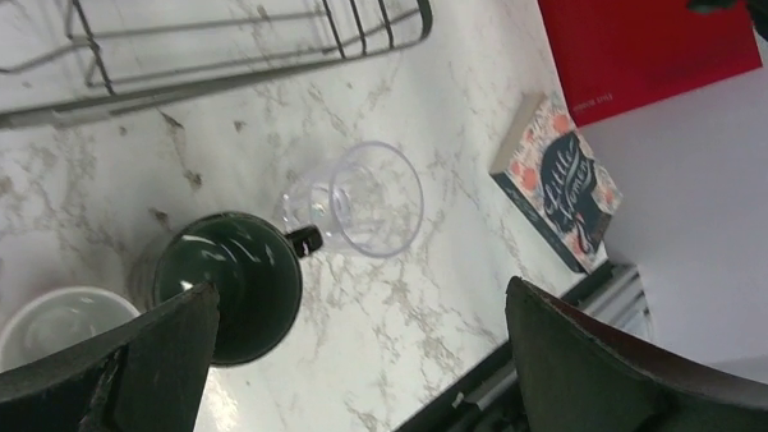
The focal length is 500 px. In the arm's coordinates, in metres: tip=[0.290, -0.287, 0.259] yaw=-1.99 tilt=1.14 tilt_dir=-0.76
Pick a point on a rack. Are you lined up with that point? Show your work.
Rack: pixel (84, 22)
Going straight down, the gripper lands at: (157, 302)
Offset right in the picture: about -0.060 m
Offset up in the picture: about 0.186 m
Picture right, in the arm's axes = (cos(yaw), sin(yaw)) = (cos(-1.99), sin(-1.99)) = (-0.407, -0.913)
Picture up, in the arm's axes = (-sin(yaw), cos(yaw)) = (0.913, -0.407)
Move = offset right * picture right + offset up * picture up = -0.060 * (-0.407, -0.913) + 0.186 * (0.913, -0.407) = (0.194, -0.021) m
Target = tip + move = (0.290, -0.287) + (0.194, -0.021) = (0.484, -0.308) m
Distance to move = sqrt(0.194^2 + (-0.021)^2) = 0.195 m
Lined up (within 0.02 m)? 0.195 >= 0.02, so no
